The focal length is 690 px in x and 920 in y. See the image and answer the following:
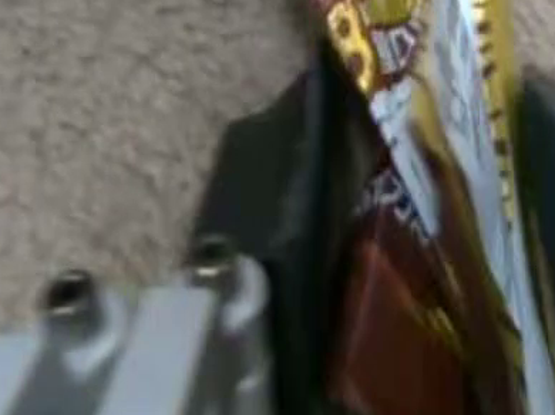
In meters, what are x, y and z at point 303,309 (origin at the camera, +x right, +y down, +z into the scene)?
(0.004, 0.010, 0.093)

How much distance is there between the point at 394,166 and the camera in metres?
0.109

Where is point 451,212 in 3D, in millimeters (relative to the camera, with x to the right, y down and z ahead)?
(27, 1, 107)

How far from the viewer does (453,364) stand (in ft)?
0.350

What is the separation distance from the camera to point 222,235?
9.3 centimetres

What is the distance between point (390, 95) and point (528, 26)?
2.21 inches

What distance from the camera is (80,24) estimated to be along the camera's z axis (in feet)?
0.513

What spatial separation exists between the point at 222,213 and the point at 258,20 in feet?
0.221

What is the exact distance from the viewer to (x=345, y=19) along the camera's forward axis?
0.112 meters

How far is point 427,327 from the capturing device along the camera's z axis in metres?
0.107

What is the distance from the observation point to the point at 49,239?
138 mm

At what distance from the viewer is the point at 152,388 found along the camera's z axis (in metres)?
0.070

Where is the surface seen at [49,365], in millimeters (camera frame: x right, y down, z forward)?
(-24, 13, 81)

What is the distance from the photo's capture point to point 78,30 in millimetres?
156
